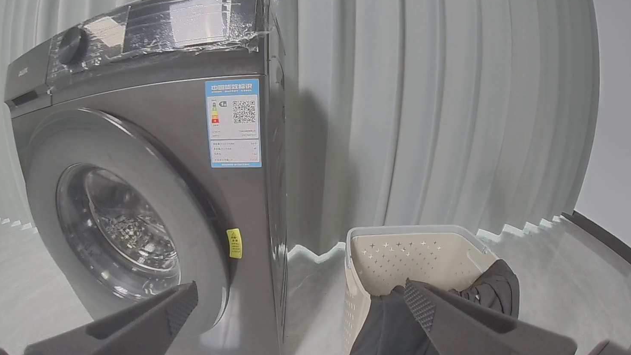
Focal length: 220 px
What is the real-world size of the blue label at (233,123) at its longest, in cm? 10.7
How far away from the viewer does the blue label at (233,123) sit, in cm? 26.2
